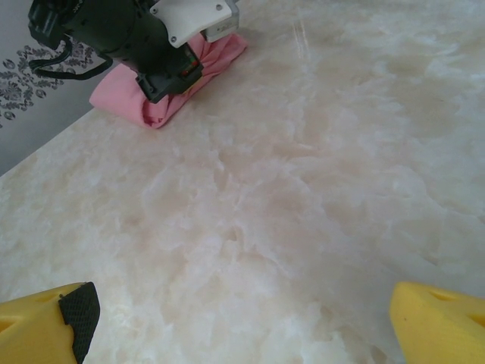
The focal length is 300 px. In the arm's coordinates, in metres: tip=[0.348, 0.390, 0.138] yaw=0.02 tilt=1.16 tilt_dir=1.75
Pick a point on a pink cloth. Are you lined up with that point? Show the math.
Pink cloth: pixel (118, 95)
Going straight down, the gripper lands at: (312, 359)
Offset right in the picture ≈ -0.184 m
Offset up in the picture ≈ 0.289 m
Picture right, in the arm's axes = (cos(yaw), sin(yaw)) = (cos(0.02), sin(0.02)) = (1.000, 0.020)
Picture up, in the arm's axes = (-sin(yaw), cos(yaw)) = (-0.020, 1.000)
Move = offset right × picture right + offset up × picture up = -0.184 × (1.000, 0.020) + 0.289 × (-0.020, 1.000) = (-0.190, 0.285) m
Target = tip + move = (0.348, 0.390) + (-0.190, 0.285) = (0.158, 0.675) m
Length of the move = √((-0.190)² + 0.285²) = 0.343 m
Lined up (within 0.02 m)? 0.343 ≥ 0.02, so no
